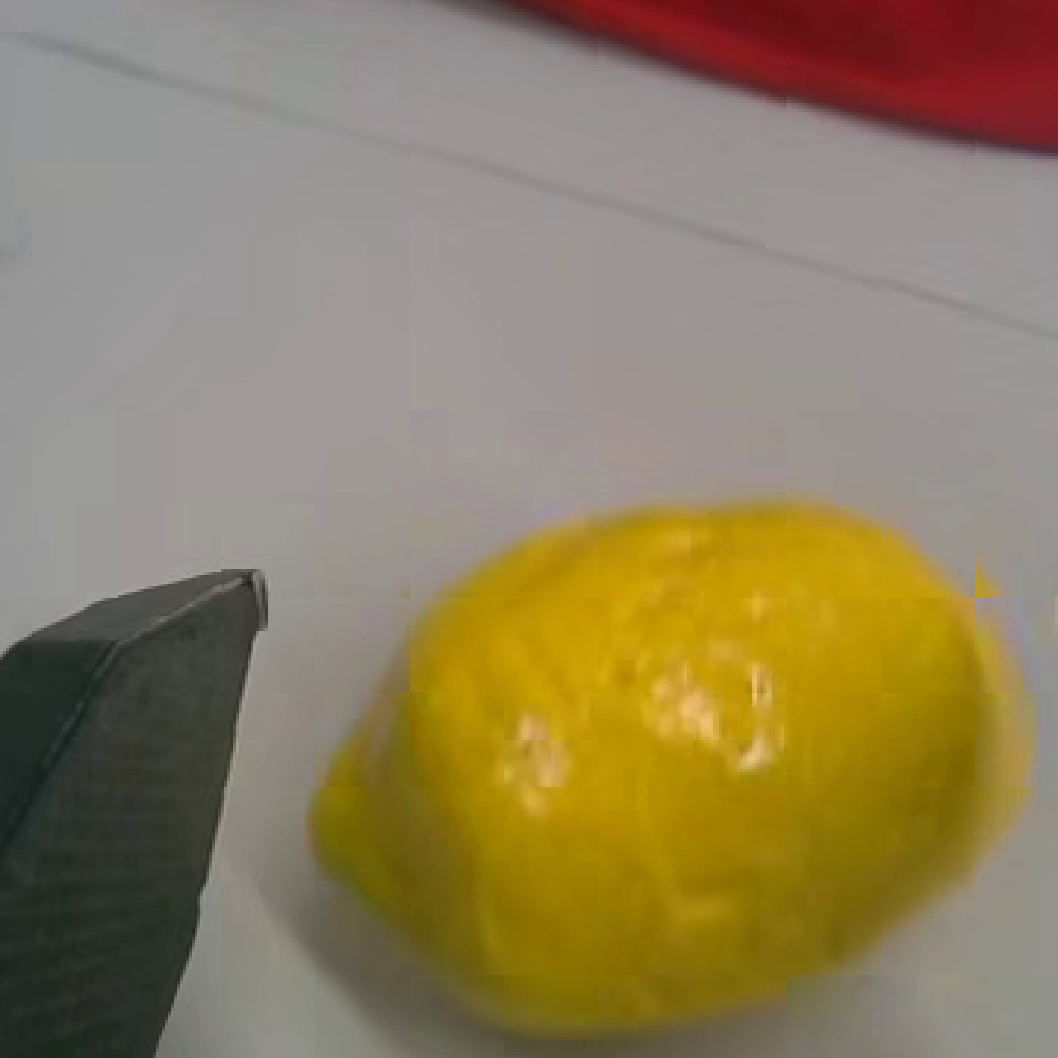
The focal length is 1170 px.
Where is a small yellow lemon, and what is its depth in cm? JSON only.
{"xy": [673, 761], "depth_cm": 10.3}
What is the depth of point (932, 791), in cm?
11.2
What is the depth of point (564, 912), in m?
0.10
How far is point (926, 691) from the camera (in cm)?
11.3
